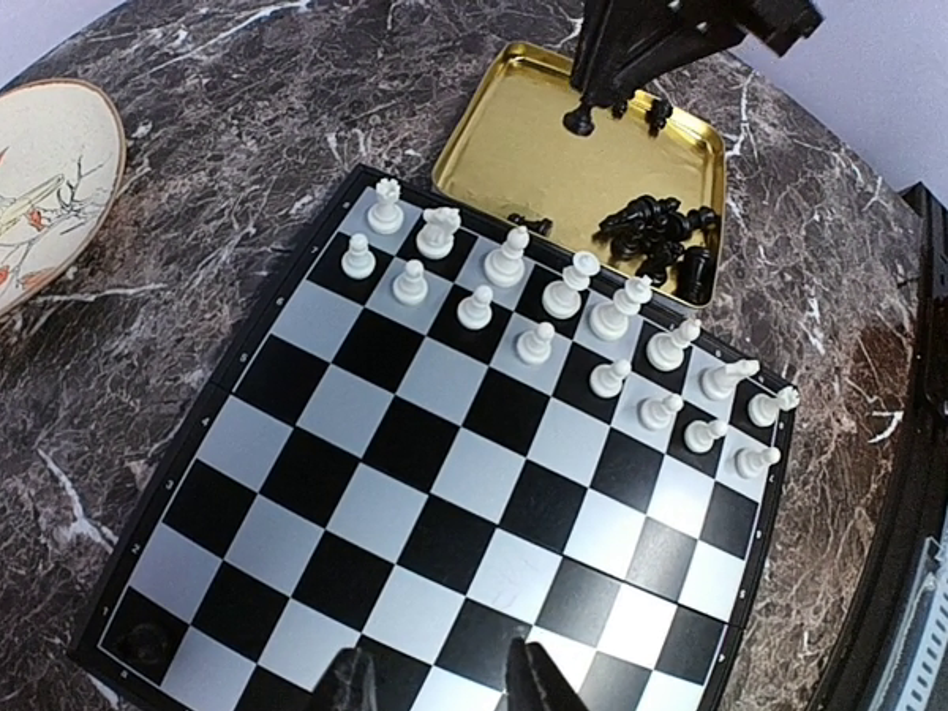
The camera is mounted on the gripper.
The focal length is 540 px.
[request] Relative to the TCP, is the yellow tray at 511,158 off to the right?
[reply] yes
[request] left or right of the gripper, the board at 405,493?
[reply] left
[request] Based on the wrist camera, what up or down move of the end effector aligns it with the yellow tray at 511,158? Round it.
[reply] up: 3 inches
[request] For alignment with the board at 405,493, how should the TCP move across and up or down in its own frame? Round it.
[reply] left: 1 inch / down: 2 inches
